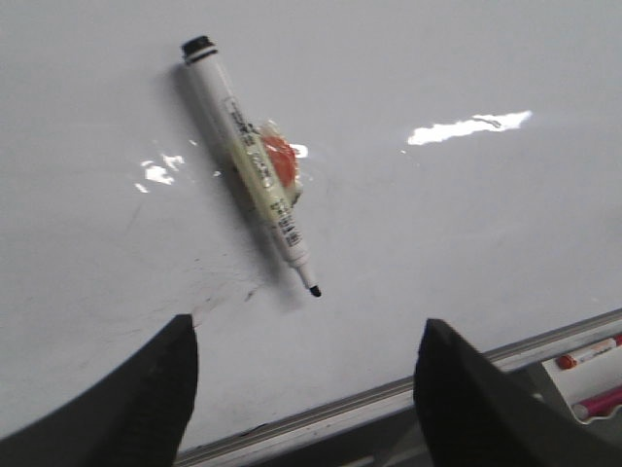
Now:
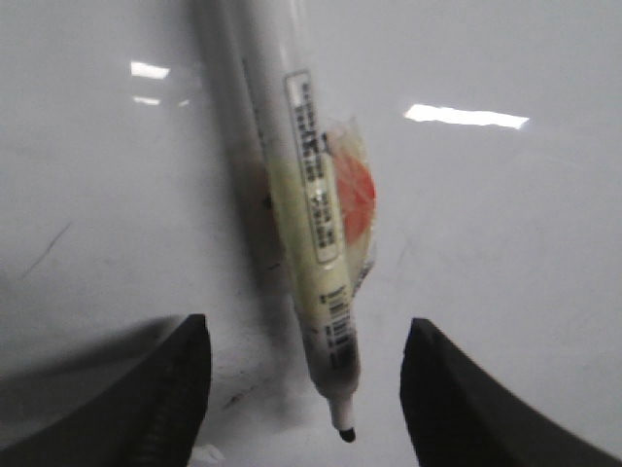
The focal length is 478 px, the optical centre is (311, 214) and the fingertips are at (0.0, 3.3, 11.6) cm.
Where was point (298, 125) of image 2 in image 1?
[234, 121]
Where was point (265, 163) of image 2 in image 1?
[226, 146]
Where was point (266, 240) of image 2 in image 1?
[243, 195]
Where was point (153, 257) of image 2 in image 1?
[185, 214]
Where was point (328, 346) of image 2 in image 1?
[283, 234]
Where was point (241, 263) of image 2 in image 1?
[232, 210]
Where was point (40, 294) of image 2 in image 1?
[135, 243]
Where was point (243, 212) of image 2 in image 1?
[227, 181]
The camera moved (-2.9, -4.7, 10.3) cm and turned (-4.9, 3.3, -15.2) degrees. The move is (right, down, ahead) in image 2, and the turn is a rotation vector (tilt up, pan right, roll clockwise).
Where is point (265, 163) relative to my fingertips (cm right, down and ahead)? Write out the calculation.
Same point in image 1: (226, 146)
Lens distortion: small
Corrected for the turn = (226, 146) rotated by (4.9, -3.3, 15.2) degrees = (223, 79)
Disparity in y = 79 - 163 = -84 px
Pixels from centre = 79 - 214 = -135 px
Depth = (focal length · move down - pixels from centre · move ahead) / disparity = (478 · (-4.7) - (-135) · 10.3) / (-84) = (-2246.6 - (-1390.5)) / (-84) = -856.1 / (-84) = 10.2 cm
Right of the camera = (x - centre x) · depth / focal length = (265 - 311) · 10.2 / 478 = -1.0 cm
Down from the camera = (y - centre y) · depth / focal length = (163 - 214) · 10.2 / 478 = -1.1 cm
From the fingertips = (right, down, depth) - fingertips = (-1.0, -1.1, 10.2) - (0.0, 3.3, 11.6) = (-1.0, -4.4, -1.4) cm
Between the fingers? no
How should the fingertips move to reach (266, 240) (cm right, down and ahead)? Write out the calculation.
Same point in image 1: (243, 195)
Lens distortion: small
Corrected for the turn = (243, 195) rotated by (4.9, -3.3, 15.2) degrees = (227, 133)
Disparity in y = 133 - 240 = -107 px
Pixels from centre = 133 - 214 = -81 px
Depth = (focal length · move down - pixels from centre · move ahead) / disparity = (478 · (-4.7) - (-81) · 10.3) / (-107) = (-2246.6 - (-834.3)) / (-107) = -1412.3 / (-107) = 13.2 cm
Right of the camera = (x - centre x) · depth / focal length = (266 - 311) · 13.2 / 478 = -1.2 cm
Down from the camera = (y - centre y) · depth / focal length = (240 - 214) · 13.2 / 478 = 0.7 cm
From the fingertips = (right, down, depth) - fingertips = (-1.2, 0.7, 13.2) - (0.0, 3.3, 11.6) = (-1.2, -2.6, 1.6) cm
Between the fingers? no
